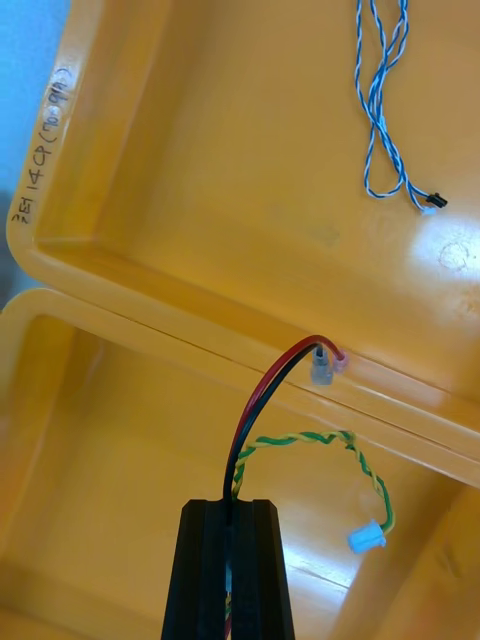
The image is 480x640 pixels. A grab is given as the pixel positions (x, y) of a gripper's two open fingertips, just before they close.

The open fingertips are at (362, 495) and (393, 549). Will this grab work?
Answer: Yes

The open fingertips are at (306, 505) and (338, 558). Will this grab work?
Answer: No

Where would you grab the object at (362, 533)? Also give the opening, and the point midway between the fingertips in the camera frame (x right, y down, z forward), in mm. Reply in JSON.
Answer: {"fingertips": [[358, 506], [376, 548]], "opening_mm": 39, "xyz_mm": [103, 157, 295]}

